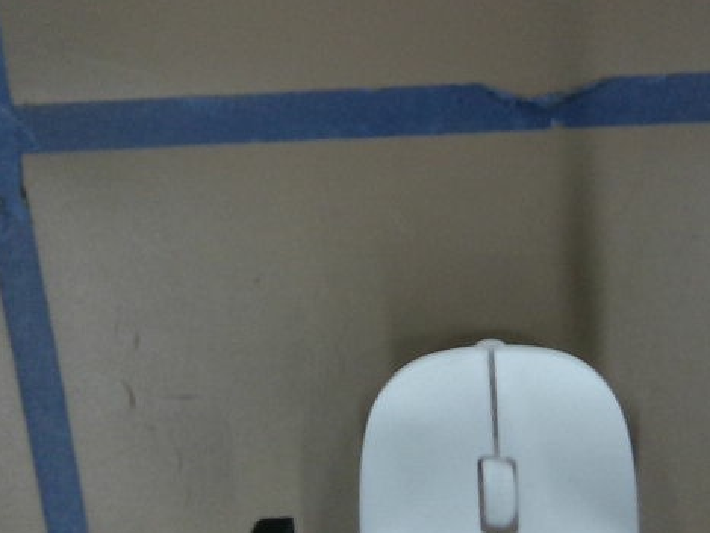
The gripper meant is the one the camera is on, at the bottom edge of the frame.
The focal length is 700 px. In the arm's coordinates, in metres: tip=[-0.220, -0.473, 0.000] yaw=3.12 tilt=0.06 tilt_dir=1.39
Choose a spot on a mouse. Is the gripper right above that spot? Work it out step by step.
Mouse: at (498, 491)
Where the gripper would land: (504, 529)
Offset right in the image ≈ -0.002 m
Offset up in the image ≈ 0.017 m
Image right, in the arm's axes = (cos(yaw), sin(yaw)) = (cos(3.12), sin(3.12)) = (-1.000, 0.022)
Image up, in the arm's axes = (-sin(yaw), cos(yaw)) = (-0.022, -1.000)
Move = offset right × image right + offset up × image up = -0.002 × (-1.000, 0.022) + 0.017 × (-0.022, -1.000) = (0.002, -0.017) m
Target = tip + move = (-0.220, -0.473) + (0.002, -0.017) = (-0.218, -0.490) m
Length of the move = √(0.002² + (-0.017)²) = 0.017 m
Lined up (within 0.02 m)? 0.017 < 0.02, so yes
